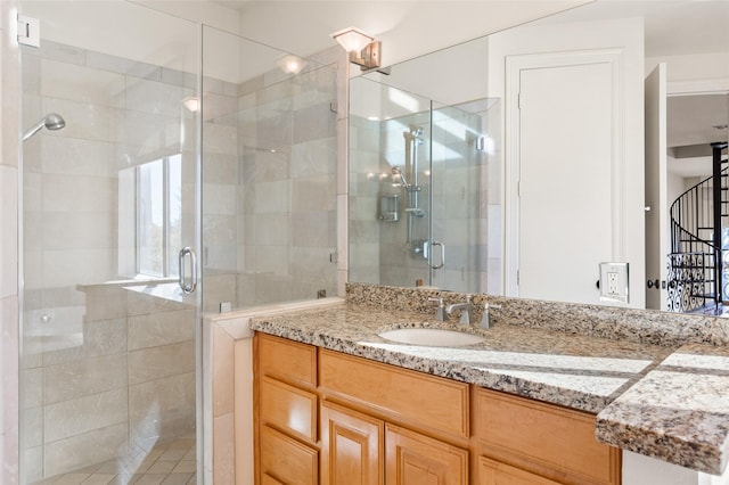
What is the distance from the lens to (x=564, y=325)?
164 centimetres

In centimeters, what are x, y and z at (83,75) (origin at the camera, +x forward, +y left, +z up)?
(209, 128, 76)

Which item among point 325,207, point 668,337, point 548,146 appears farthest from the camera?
point 325,207

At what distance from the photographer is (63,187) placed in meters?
2.02

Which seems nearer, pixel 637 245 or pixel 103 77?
pixel 637 245

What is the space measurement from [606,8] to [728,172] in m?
0.70

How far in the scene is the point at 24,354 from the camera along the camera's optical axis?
1.80 metres

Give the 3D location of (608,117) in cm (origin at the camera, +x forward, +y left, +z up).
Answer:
(158, -85, 43)

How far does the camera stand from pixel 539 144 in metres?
1.76

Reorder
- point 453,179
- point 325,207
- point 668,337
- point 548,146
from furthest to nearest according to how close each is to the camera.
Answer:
point 325,207 → point 453,179 → point 548,146 → point 668,337

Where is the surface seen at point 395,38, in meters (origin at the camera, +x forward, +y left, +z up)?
(2.29, -0.16, 1.02)

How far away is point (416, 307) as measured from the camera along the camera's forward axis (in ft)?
6.95

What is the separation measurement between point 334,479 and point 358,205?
1.33m

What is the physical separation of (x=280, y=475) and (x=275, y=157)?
151cm

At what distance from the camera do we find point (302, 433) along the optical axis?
1738 millimetres

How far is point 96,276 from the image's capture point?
212 centimetres

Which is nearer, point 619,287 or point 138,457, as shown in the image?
point 619,287

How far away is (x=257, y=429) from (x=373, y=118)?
1.60m

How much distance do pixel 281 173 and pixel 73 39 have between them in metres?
1.09

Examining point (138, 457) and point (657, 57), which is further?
point (138, 457)

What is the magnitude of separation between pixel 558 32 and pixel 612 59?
23cm

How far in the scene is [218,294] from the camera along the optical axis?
2.04 meters

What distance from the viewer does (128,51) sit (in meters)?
2.25
